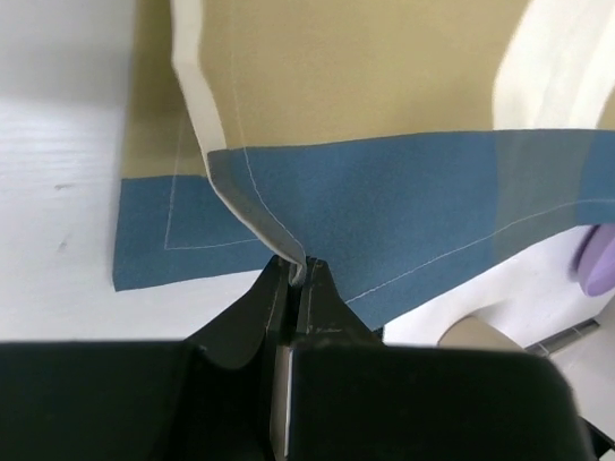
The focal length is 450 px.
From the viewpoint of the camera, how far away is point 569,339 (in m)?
0.715

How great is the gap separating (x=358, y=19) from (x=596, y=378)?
936mm

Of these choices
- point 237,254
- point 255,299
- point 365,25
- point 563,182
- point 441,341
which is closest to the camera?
point 255,299

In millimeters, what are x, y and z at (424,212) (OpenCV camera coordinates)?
(63, -10, 241)

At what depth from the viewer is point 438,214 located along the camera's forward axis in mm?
250

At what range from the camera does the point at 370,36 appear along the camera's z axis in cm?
17.5

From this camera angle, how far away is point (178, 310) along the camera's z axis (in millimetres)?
224

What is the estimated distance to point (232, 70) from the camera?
155 mm

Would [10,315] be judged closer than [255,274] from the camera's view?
Yes

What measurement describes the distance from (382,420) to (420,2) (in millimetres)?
189

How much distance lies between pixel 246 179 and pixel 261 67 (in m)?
0.042

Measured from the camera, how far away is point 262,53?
0.157 meters

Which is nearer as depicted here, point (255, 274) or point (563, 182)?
point (255, 274)

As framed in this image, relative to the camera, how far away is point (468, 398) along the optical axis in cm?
3.2

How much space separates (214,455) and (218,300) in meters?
0.184

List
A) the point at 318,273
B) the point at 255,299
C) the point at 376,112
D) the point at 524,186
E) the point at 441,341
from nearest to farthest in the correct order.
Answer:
the point at 255,299 → the point at 318,273 → the point at 376,112 → the point at 524,186 → the point at 441,341

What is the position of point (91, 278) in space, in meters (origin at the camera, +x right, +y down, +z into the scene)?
(-0.090, 0.020, 0.185)

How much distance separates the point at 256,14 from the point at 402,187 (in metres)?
0.111

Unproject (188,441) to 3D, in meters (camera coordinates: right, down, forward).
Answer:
(-0.012, 0.020, 0.044)

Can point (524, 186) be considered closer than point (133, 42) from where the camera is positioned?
No

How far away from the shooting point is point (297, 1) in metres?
0.152

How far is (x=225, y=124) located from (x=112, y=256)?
0.243 feet

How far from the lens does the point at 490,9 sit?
20.6 centimetres
